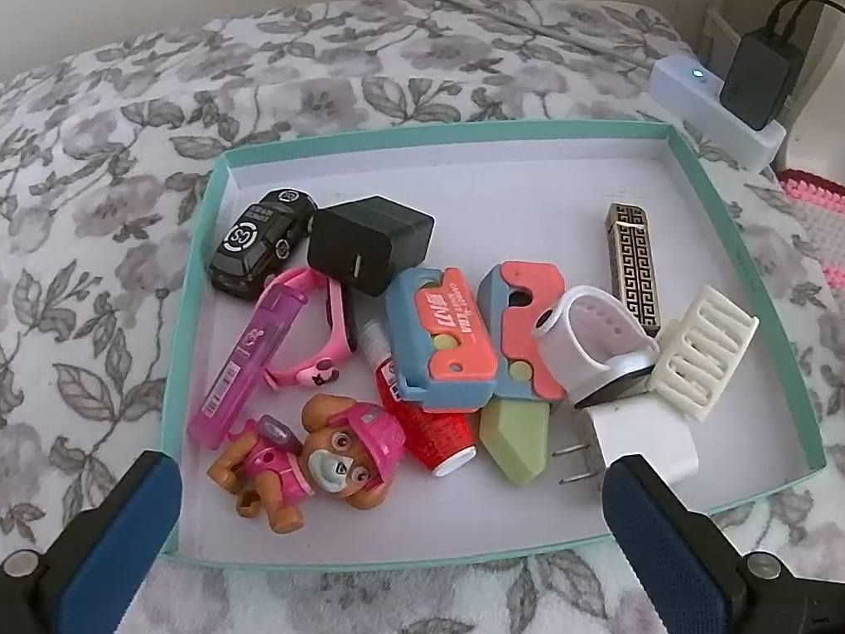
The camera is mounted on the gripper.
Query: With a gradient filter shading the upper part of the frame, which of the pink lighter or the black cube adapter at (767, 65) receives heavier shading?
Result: The black cube adapter.
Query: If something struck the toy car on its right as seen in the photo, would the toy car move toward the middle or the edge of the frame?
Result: The edge.
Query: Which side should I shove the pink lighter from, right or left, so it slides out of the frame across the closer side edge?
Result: Right.
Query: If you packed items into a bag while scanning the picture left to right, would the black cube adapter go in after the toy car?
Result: Yes.
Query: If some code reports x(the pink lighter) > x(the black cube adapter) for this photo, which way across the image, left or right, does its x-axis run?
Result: Left.
